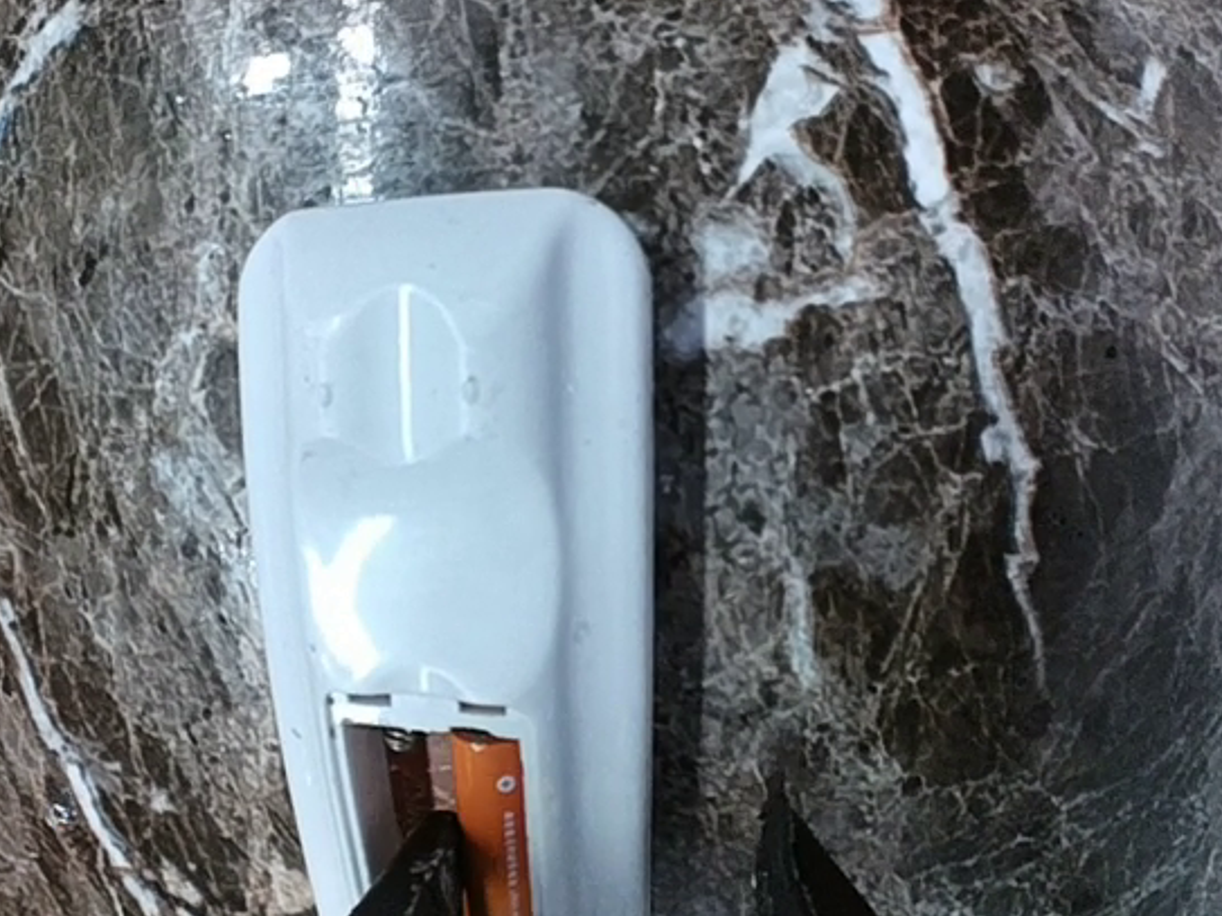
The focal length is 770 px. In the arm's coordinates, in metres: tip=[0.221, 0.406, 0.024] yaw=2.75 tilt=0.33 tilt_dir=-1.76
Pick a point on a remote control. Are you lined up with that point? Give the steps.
Remote control: pixel (451, 523)
Spot straight below the gripper: (609, 845)
Gap right in the image ≈ -0.015 m
Gap up in the image ≈ 0.047 m
Image right, in the arm's axes = (cos(yaw), sin(yaw)) = (cos(2.75), sin(2.75)) = (-0.924, 0.382)
Image up, in the arm's axes = (-sin(yaw), cos(yaw)) = (-0.382, -0.924)
Move = gap right × image right + gap up × image up = -0.015 × (-0.924, 0.382) + 0.047 × (-0.382, -0.924) = (-0.004, -0.049) m
Goal = tip + move = (0.221, 0.406) + (-0.004, -0.049) = (0.217, 0.357) m
Length of the move = √((-0.004)² + (-0.049)²) = 0.049 m
Lined up (within 0.02 m)? 0.049 ≥ 0.02, so no
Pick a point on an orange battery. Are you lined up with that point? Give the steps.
Orange battery: pixel (489, 860)
Spot straight below the gripper: (609, 845)
Gap right in the image ≈ -0.014 m
Gap up in the image ≈ 0.003 m
Image right, in the arm's axes = (cos(yaw), sin(yaw)) = (cos(2.75), sin(2.75)) = (-0.924, 0.382)
Image up, in the arm's axes = (-sin(yaw), cos(yaw)) = (-0.382, -0.924)
Move = gap right × image right + gap up × image up = -0.014 × (-0.924, 0.382) + 0.003 × (-0.382, -0.924) = (0.012, -0.008) m
Goal = tip + move = (0.221, 0.406) + (0.012, -0.008) = (0.233, 0.398) m
Length of the move = √(0.012² + (-0.008)²) = 0.014 m
Lined up (within 0.02 m)? 0.014 < 0.02, so yes
